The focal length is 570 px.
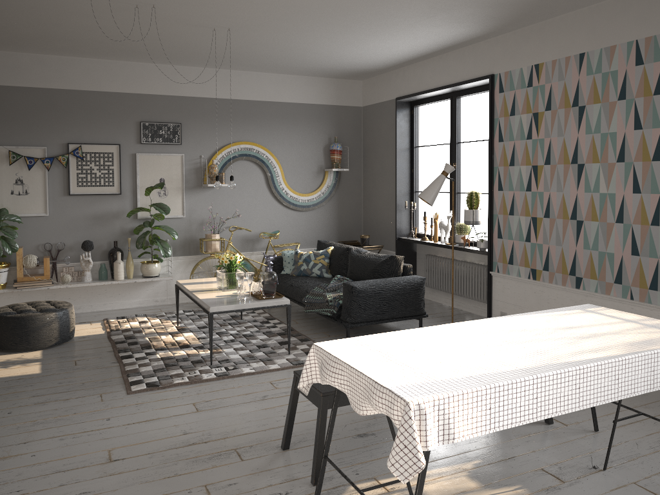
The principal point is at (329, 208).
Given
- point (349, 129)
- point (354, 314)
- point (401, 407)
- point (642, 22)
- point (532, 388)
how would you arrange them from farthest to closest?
point (349, 129)
point (354, 314)
point (642, 22)
point (532, 388)
point (401, 407)

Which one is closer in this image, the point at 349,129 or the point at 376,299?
the point at 376,299

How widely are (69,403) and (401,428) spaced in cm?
296

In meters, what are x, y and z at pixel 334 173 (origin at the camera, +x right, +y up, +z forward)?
(0.06, 0.51, 8.13)

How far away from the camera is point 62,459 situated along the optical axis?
3.18 metres

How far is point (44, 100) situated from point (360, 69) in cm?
383

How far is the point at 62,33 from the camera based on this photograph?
5565 mm

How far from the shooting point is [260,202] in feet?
25.3

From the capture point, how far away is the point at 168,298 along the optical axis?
720 cm

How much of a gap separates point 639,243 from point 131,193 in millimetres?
5484

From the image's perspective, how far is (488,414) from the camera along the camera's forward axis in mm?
2120

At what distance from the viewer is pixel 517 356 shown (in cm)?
247

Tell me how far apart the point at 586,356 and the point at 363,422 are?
1.65 meters

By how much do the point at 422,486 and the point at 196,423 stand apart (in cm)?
202

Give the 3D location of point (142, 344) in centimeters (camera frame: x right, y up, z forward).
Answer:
(-176, -128, 535)

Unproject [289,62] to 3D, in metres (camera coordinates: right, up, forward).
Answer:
(-0.50, 1.79, 6.98)

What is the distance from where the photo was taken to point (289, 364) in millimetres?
4741

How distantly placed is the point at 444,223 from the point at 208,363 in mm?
3305

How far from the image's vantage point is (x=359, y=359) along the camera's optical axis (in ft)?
7.99

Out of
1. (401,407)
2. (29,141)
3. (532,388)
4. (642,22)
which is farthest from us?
(29,141)

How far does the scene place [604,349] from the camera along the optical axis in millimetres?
2567

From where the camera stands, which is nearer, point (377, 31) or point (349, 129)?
point (377, 31)
